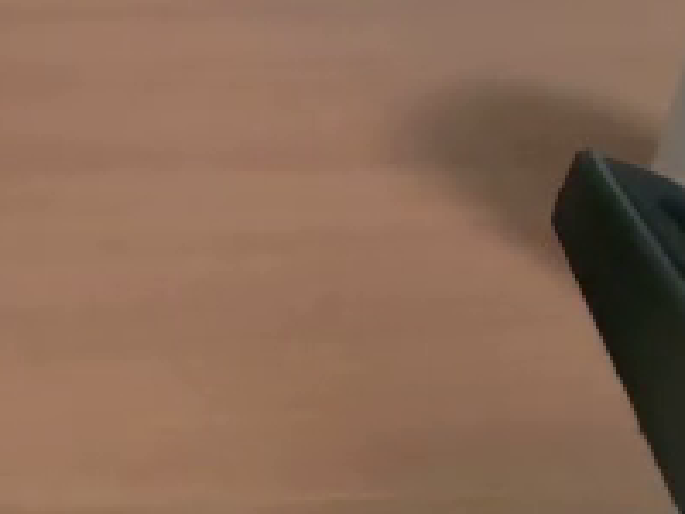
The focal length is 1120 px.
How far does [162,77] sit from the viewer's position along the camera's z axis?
67.7 centimetres

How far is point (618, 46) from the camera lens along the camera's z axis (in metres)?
0.792

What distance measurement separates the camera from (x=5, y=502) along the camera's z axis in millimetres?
378

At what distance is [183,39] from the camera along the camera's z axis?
72.5cm

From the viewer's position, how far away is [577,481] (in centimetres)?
43.8

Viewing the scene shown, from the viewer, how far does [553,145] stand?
25.65 inches

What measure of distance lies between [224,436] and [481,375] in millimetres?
113

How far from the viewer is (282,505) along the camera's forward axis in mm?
405

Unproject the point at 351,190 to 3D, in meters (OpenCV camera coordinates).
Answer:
(0.001, -0.034, 0.591)

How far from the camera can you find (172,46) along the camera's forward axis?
71.9 cm

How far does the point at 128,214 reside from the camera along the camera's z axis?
544 mm

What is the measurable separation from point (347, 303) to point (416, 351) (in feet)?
0.129

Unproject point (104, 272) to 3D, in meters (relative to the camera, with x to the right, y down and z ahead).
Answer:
(-0.108, 0.007, 0.500)

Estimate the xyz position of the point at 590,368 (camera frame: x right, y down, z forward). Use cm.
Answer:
(9.6, 4.5, 49.4)

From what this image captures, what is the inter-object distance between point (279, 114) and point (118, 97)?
0.307 feet
